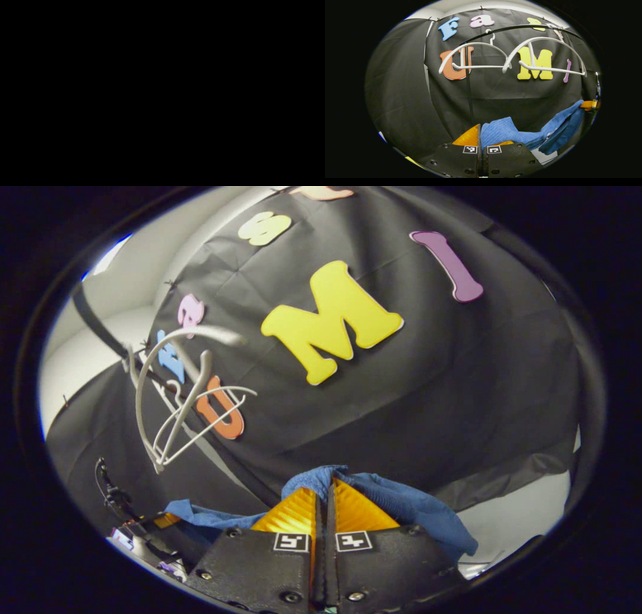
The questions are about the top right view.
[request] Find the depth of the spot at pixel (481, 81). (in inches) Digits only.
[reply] 22.9
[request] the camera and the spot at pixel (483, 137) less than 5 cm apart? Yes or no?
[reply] No
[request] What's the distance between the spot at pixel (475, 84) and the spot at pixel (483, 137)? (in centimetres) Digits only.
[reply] 52.4
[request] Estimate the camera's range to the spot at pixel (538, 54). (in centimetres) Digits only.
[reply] 45.9
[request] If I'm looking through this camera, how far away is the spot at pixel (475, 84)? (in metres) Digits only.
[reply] 0.594
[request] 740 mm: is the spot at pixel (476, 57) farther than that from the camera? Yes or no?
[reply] No
